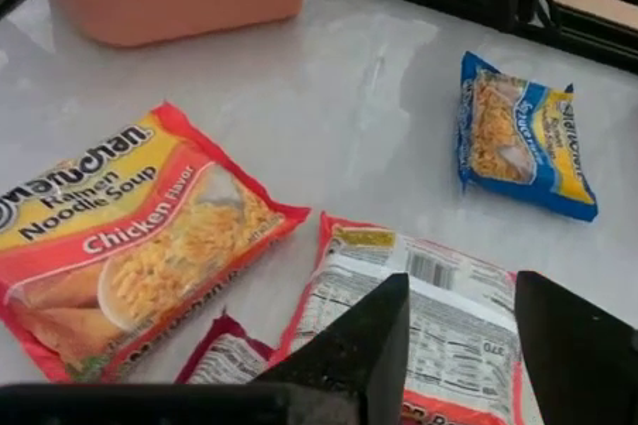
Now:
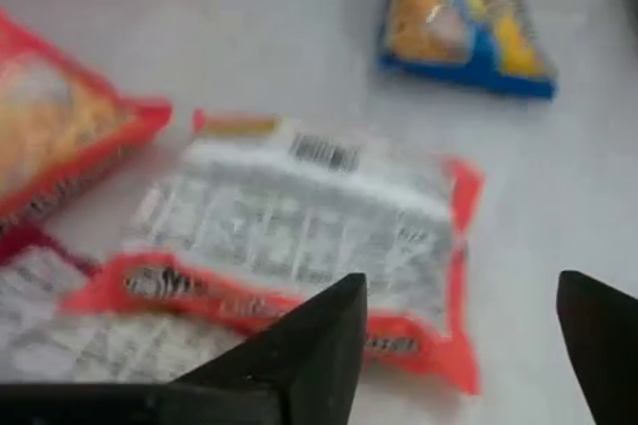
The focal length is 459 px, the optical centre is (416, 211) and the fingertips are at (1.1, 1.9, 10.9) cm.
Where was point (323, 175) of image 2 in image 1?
[430, 289]
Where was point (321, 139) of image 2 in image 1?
[426, 254]
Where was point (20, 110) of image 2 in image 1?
[210, 213]
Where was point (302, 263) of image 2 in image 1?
[419, 367]
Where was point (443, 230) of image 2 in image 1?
[513, 343]
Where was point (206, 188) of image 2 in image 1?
[349, 295]
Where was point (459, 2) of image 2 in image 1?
[526, 126]
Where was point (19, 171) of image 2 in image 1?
[212, 264]
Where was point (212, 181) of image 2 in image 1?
[353, 289]
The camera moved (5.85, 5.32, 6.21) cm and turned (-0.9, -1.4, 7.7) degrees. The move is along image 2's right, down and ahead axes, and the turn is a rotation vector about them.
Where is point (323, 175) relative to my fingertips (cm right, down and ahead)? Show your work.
In image 1: (430, 289)
Lens distortion: small
With the camera's turn undone = (430, 289) rotated by (0.9, 1.4, -7.7) degrees = (451, 278)
Parallax in x = 451 - 323 = 128 px
Pixels from centre = 451 - 416 = 35 px
Depth = (focal length × move right - pixels from centre × move ahead) / parallax = (459 × 5.85 - 35 × 6.21) / 128 = (2685.15 - 217.35) / 128 = 2467.8 / 128 = 19.3 cm
Right of the camera = (x - centre x) × depth / focal length = (323 - 416) × 19.3 / 459 = -3.9 cm
Down from the camera = (y - centre y) × depth / focal length = (175 - 211) × 19.3 / 459 = -1.5 cm
From the fingertips = (right, down, depth) - fingertips = (-3.9, -1.5, 19.3) - (1.1, 1.9, 10.9) = (-5.0, -3.4, 8.4) cm
Between the fingers? no
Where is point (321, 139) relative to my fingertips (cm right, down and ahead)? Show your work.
In image 1: (426, 254)
Lens distortion: small
With the camera's turn undone = (426, 254) rotated by (0.9, 1.4, -7.7) degrees = (442, 244)
Parallax in x = 442 - 321 = 121 px
Pixels from centre = 442 - 416 = 26 px
Depth = (focal length × move right - pixels from centre × move ahead) / parallax = (459 × 5.85 - 26 × 6.21) / 121 = (2685.15 - 161.46) / 121 = 2523.69 / 121 = 20.9 cm
Right of the camera = (x - centre x) × depth / focal length = (321 - 416) × 20.9 / 459 = -4.3 cm
Down from the camera = (y - centre y) × depth / focal length = (139 - 211) × 20.9 / 459 = -3.3 cm
From the fingertips = (right, down, depth) - fingertips = (-4.3, -3.3, 20.9) - (1.1, 1.9, 10.9) = (-5.4, -5.2, 10.0) cm
Between the fingers? no
